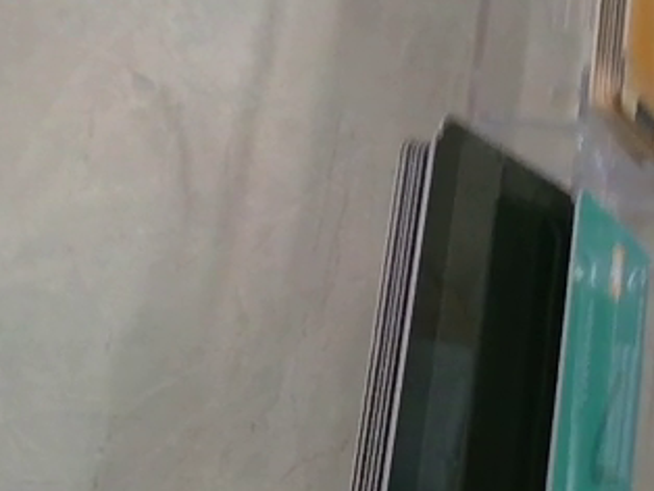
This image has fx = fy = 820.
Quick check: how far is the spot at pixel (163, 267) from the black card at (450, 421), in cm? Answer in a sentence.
The segment joining the spot at pixel (163, 267) and the black card at (450, 421) has a length of 16.4 centimetres.

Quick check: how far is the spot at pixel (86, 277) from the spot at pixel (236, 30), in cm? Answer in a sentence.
The segment joining the spot at pixel (86, 277) and the spot at pixel (236, 30) has a length of 10.0 centimetres.

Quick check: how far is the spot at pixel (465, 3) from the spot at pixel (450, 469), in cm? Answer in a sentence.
The segment joining the spot at pixel (465, 3) and the spot at pixel (450, 469) has a length of 18.2 centimetres.

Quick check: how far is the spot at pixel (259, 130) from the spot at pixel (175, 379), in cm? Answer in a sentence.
The segment joining the spot at pixel (259, 130) and the spot at pixel (175, 379) has a length of 8.7 centimetres.

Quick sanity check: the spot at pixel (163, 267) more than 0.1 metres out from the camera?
yep

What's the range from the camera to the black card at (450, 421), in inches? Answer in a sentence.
In this image, the depth of the black card at (450, 421) is roughly 5.2 inches.

